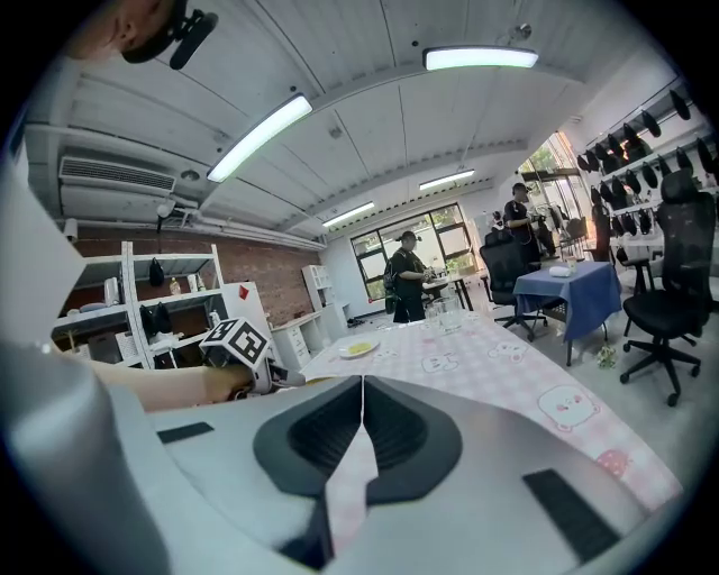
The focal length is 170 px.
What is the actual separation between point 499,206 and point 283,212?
576.2cm

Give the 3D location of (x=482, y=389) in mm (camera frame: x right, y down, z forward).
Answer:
(210, 171, 236)

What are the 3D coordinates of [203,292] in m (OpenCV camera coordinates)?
(-1.711, 0.014, 1.439)

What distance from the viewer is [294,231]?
13.899ft

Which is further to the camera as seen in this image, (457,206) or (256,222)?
(457,206)

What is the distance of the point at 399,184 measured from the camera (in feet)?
11.20

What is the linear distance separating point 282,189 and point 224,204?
3.345 ft

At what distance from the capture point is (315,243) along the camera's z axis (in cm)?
451.5

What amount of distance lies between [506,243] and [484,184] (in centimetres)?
385.0

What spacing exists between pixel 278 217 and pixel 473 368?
160.24 inches

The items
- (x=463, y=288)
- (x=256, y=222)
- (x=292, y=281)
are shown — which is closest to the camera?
(x=463, y=288)

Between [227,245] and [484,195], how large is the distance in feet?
21.15

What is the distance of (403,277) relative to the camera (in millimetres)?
2164

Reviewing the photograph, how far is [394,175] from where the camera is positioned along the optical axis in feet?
9.51

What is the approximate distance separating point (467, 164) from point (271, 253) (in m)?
4.87

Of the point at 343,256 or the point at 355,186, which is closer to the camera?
the point at 355,186

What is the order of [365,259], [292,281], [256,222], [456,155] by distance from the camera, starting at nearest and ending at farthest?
[456,155], [256,222], [292,281], [365,259]

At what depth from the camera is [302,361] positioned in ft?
9.20

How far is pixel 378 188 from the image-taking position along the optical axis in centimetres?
306.6

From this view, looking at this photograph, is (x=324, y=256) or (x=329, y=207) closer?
(x=329, y=207)

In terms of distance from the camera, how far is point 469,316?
579 mm

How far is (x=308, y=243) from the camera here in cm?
434.7

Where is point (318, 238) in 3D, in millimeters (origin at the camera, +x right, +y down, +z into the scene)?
(-1372, -1644, 5079)
